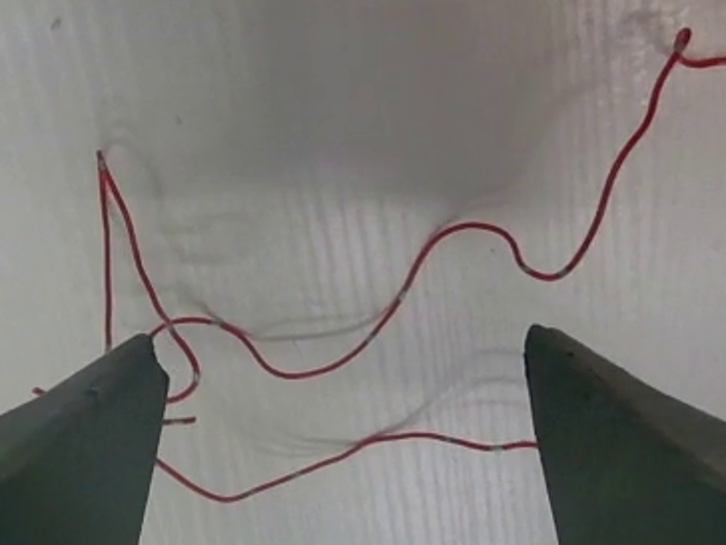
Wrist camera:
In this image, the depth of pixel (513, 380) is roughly 20.9 centimeters.
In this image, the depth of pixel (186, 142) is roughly 19.0 centimeters.
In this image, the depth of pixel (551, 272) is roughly 19.5 centimeters.
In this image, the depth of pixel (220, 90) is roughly 18.4 centimeters.
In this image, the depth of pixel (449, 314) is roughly 20.2 centimeters.
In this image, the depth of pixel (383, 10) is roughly 17.3 centimeters.
